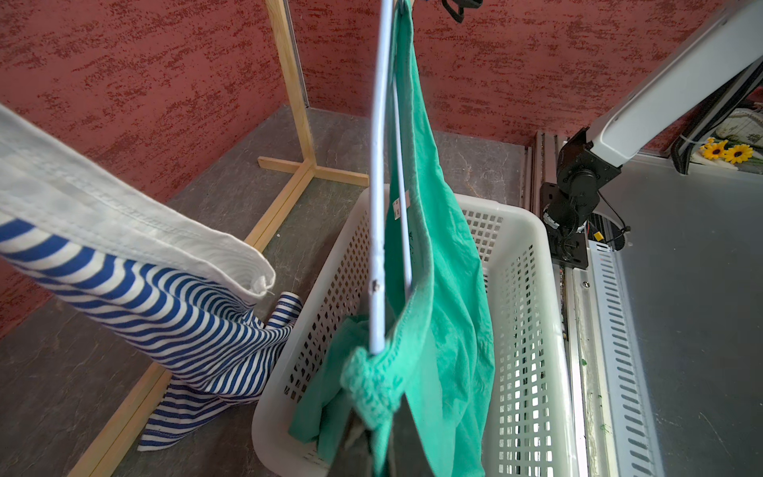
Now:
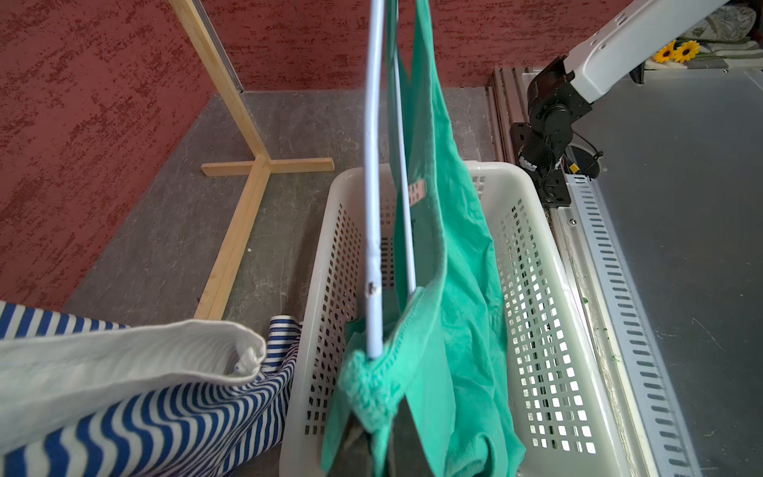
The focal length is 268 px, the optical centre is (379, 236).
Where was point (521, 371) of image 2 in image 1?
[501, 409]
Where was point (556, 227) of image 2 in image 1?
[568, 286]
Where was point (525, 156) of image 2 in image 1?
[549, 213]
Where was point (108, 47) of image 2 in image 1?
[214, 51]
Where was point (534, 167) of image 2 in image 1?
[557, 225]
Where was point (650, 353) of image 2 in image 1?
[645, 435]
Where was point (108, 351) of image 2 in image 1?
[172, 229]
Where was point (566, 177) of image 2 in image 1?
[589, 242]
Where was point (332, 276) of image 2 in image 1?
[343, 268]
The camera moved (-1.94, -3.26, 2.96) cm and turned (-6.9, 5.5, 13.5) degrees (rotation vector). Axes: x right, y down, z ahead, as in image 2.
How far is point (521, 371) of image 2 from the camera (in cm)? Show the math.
In image 1: (501, 409)
Lens distortion: small, but non-square pixels can throw off triangulation
Estimated depth ≈ 30.8 cm
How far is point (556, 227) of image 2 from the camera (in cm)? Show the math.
In image 1: (568, 286)
Lens distortion: small
Corrected for the turn = (568, 286) rotated by (6.9, -5.5, -13.5) degrees = (533, 212)
Shift in x = 533 - 556 = -23 px
Pixels from centre = 533 - 379 = 154 px
Depth = (focal length × move right - pixels from centre × move ahead) / shift = (268 × (-1.94) - 154 × 2.96) / (-23) = (-519.92 - 455.84) / (-23) = -975.76 / (-23) = 42.4 cm
